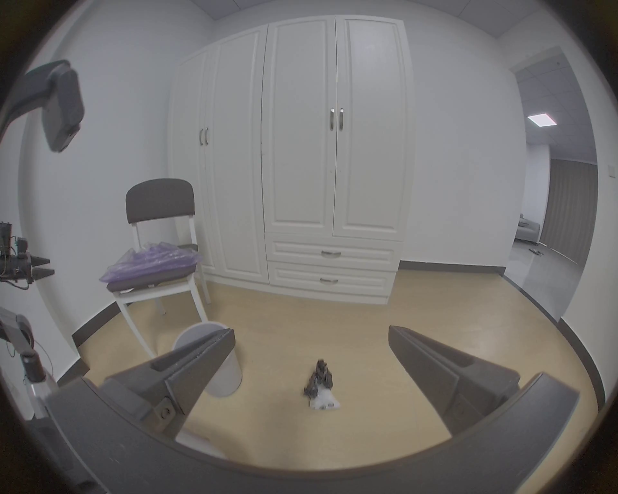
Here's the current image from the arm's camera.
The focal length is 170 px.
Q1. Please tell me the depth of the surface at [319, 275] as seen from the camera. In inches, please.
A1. roughly 39.8 inches

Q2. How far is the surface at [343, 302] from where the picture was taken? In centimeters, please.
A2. roughly 105.8 centimeters

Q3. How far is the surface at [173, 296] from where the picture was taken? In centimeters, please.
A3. roughly 100.1 centimeters

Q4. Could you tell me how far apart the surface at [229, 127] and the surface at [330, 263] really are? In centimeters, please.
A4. roughly 99.7 centimeters

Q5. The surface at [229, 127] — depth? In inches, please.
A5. roughly 30.5 inches

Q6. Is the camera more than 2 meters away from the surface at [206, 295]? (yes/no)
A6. no

